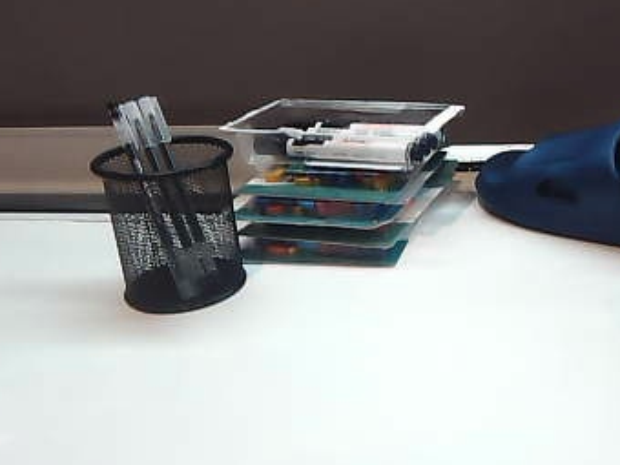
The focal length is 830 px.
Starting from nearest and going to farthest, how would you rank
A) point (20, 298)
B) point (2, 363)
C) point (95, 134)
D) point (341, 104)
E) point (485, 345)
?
point (485, 345)
point (2, 363)
point (20, 298)
point (341, 104)
point (95, 134)

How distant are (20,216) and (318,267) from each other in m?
0.322

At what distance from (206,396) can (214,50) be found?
1.439 feet

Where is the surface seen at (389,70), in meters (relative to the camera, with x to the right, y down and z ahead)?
(0.074, -0.152, 0.772)

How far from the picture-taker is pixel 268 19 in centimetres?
78.6

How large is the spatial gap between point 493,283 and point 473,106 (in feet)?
0.851

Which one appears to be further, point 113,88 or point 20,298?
point 113,88

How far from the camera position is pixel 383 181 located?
0.629 m

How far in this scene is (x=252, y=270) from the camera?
62.0 centimetres

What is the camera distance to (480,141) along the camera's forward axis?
773 mm

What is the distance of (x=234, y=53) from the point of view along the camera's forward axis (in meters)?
0.811

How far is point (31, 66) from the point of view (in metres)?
0.882

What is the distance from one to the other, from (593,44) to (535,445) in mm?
439

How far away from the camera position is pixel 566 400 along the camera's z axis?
0.419m

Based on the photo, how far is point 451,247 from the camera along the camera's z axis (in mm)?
617

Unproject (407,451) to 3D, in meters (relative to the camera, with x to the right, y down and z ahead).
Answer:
(0.047, 0.106, 0.398)

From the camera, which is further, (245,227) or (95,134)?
(95,134)

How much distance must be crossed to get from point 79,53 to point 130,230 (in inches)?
14.18

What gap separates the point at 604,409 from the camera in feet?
1.332

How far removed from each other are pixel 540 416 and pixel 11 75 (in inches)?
26.98

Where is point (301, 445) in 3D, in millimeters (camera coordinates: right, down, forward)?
(-4, 106, 414)

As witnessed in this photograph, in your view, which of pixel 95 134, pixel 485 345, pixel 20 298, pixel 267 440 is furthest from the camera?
pixel 95 134

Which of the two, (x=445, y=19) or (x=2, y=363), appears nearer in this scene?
(x=2, y=363)
